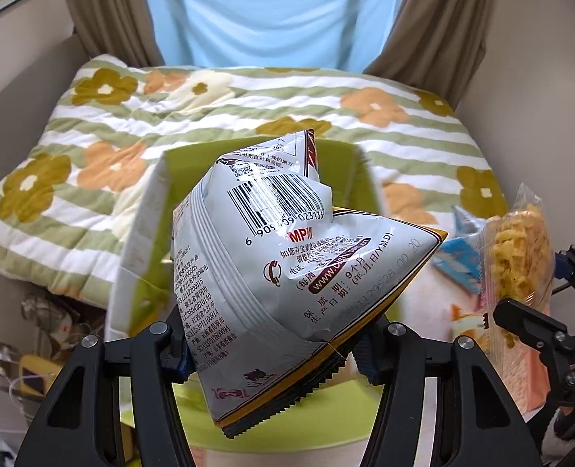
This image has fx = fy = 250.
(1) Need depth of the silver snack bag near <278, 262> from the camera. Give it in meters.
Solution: 0.070 m
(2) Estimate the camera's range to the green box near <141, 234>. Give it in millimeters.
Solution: 226 mm
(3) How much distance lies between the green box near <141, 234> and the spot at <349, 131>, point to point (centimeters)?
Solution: 72.9 cm
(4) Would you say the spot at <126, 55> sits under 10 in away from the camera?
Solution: no
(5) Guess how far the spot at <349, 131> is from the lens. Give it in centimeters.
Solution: 76.2 cm
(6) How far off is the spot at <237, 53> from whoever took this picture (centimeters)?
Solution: 109.3 cm
